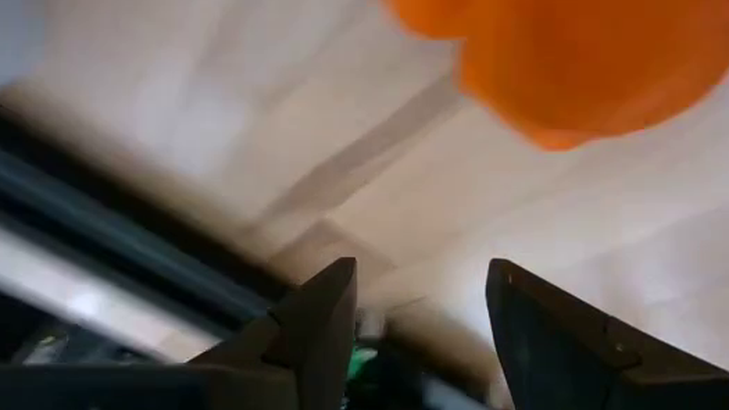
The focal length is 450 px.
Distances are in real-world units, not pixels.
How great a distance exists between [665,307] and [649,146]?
104 millimetres

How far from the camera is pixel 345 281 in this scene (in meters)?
0.092

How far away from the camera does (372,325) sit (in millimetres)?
260

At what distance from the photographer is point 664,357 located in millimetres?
60

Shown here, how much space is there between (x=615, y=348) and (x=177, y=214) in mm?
215

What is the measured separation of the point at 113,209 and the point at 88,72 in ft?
0.227

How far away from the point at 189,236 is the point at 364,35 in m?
0.149

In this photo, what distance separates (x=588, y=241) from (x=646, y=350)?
13.7 cm

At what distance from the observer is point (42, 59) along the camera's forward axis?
0.572ft

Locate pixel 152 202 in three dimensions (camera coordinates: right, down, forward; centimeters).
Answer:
(-10.6, -0.1, 22.9)

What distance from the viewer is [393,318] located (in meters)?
0.266

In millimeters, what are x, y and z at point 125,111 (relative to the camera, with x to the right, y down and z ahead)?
(-97, -38, 186)

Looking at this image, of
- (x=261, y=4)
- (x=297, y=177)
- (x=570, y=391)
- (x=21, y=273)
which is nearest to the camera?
(x=570, y=391)

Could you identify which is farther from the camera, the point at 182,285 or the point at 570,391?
the point at 182,285

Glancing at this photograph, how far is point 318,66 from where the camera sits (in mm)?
152

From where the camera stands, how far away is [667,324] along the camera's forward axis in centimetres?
21.7

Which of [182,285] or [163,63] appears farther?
[182,285]

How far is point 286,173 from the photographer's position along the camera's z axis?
0.194 m

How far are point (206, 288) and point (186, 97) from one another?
11.0 cm

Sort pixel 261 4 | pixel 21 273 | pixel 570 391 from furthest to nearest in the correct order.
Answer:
pixel 21 273, pixel 261 4, pixel 570 391

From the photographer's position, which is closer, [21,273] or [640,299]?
[640,299]

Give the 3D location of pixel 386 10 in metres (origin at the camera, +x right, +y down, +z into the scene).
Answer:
(0.007, -0.058, 0.133)

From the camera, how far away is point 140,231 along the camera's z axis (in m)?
0.224
